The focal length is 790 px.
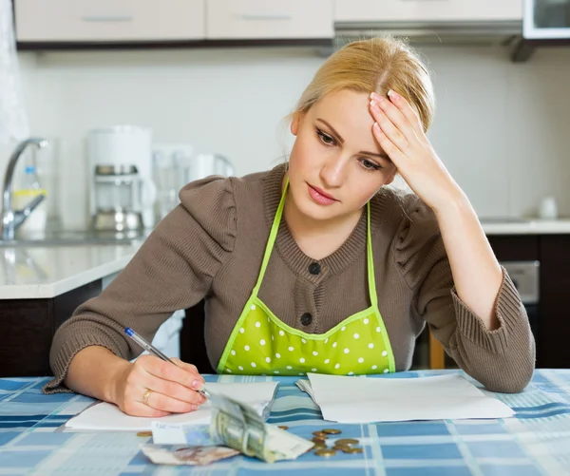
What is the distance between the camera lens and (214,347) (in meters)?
1.30

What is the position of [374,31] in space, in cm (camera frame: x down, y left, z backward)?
(-70, -31, -269)

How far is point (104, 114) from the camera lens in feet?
9.87

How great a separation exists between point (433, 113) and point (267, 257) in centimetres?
35

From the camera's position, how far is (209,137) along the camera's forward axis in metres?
3.02

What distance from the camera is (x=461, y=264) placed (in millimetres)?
1112

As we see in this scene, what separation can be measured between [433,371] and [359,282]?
0.19 meters

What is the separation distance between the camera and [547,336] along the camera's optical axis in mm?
2514

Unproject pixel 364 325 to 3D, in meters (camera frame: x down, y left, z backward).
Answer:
(0.14, -0.12, -1.24)

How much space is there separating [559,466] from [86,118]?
259cm

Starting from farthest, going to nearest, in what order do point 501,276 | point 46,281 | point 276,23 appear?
point 276,23
point 46,281
point 501,276

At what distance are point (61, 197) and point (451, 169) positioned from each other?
4.87 ft

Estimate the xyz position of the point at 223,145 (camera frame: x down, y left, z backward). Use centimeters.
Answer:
(-35, 23, -302)

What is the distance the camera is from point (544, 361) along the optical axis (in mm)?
2512

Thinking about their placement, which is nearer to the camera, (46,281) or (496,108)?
(46,281)

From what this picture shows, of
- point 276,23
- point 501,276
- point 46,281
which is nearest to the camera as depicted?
point 501,276

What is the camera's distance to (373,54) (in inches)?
47.4

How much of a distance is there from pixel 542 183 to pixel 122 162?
61.6 inches

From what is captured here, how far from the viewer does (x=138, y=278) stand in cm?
124

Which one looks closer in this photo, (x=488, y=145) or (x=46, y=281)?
(x=46, y=281)

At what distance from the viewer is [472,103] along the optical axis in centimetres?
298

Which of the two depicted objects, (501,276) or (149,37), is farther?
(149,37)

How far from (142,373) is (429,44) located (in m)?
2.28
